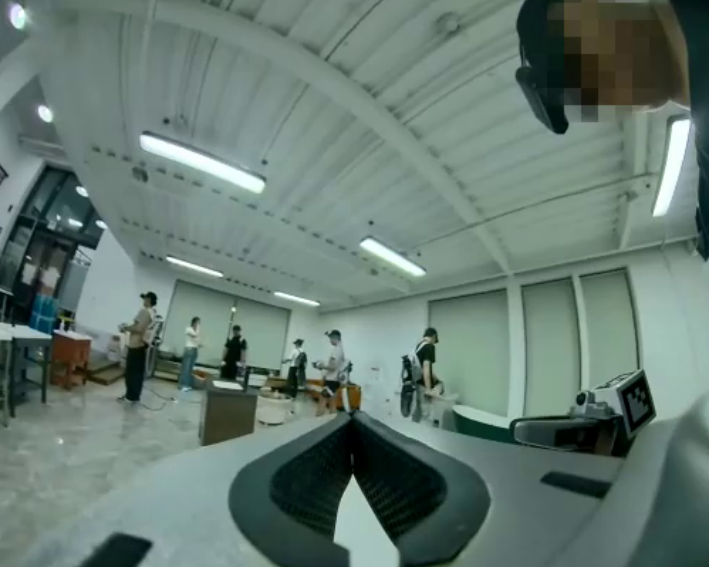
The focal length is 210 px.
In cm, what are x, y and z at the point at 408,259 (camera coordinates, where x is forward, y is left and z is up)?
(283.4, -71.9, 32.7)

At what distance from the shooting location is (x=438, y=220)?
2.509m

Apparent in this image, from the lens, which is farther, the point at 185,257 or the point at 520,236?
the point at 185,257

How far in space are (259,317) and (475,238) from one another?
219.93 inches

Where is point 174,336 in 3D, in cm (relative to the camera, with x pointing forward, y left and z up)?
(438.2, 465.3, -125.9)

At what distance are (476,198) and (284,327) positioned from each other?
18.753 feet

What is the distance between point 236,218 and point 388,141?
6.585ft

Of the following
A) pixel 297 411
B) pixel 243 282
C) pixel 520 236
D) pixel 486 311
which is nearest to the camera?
pixel 520 236

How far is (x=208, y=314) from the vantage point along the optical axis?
5093mm

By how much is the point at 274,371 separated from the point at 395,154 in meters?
5.968

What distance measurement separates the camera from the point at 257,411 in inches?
111.56

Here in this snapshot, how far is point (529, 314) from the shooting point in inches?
109.76

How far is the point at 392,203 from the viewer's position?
235.3cm

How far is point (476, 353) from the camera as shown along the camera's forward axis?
3218mm

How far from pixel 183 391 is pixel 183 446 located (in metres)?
2.576

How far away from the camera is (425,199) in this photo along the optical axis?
7.274 feet

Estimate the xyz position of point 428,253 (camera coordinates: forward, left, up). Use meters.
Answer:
(3.218, -1.129, 0.467)

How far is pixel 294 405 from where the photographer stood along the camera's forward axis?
13.735ft

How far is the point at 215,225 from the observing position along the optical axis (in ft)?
9.567

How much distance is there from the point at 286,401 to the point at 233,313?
3.479 meters

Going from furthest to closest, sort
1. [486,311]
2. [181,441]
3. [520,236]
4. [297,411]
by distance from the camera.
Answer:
[297,411]
[486,311]
[520,236]
[181,441]

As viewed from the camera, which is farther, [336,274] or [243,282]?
[243,282]
